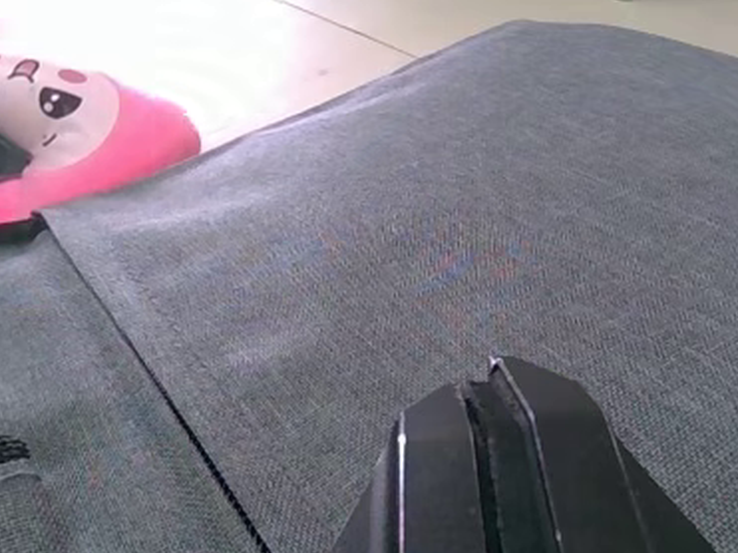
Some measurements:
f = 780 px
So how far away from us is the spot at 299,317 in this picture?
13.6 cm
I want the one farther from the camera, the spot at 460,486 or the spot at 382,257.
the spot at 382,257
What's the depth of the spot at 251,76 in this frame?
40.8 cm
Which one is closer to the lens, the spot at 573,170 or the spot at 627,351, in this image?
the spot at 627,351
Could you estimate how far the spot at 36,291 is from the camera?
17.2 cm
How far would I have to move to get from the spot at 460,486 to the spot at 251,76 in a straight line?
36.8 cm
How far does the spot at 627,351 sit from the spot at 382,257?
4.9 cm
